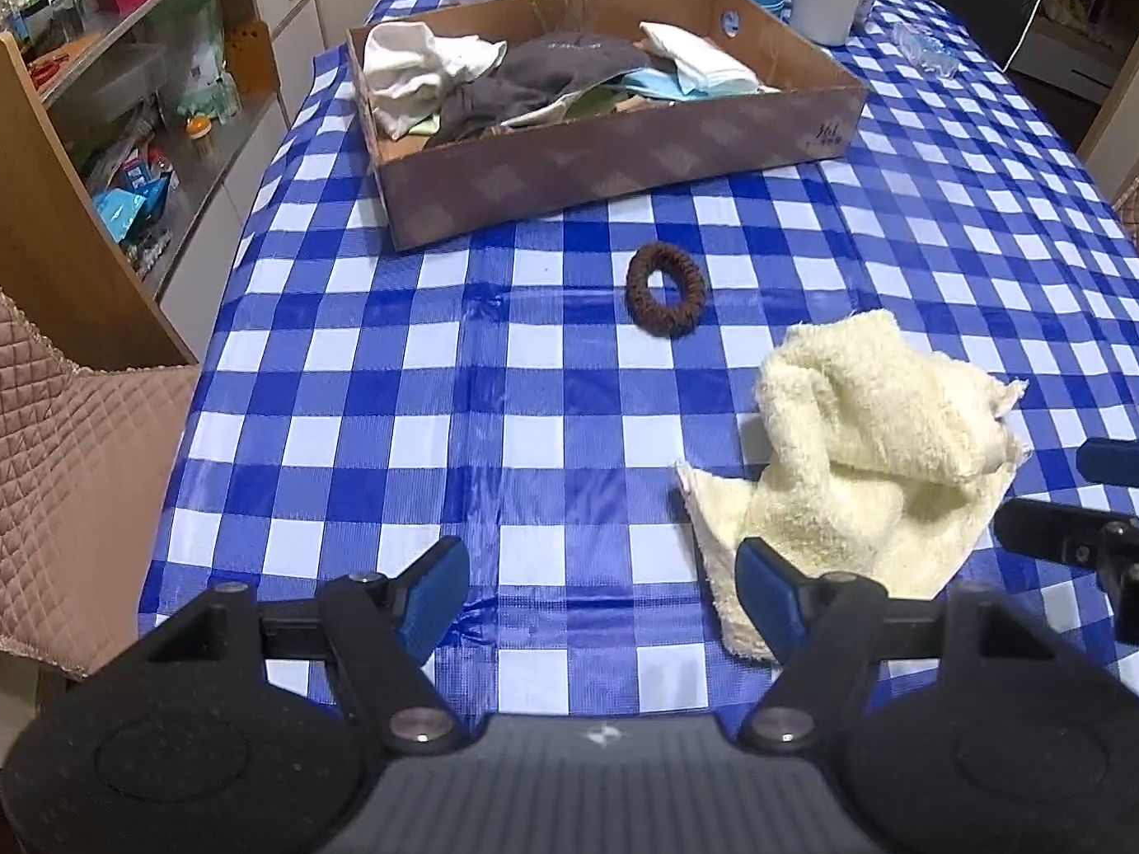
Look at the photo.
Input: I want to know how far the crumpled cream towel is from the camera.
Output: 248mm.
Input: Find the true width of the brown hair scrunchie.
Output: 43mm.
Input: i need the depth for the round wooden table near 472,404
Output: No round wooden table visible.
Input: Give a pixel on a cardboard box, and its distance along the optical axis in millimeters.
Output: 620,164, 348mm
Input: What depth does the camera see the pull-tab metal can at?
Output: Not in the image.
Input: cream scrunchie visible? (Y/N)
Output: N.
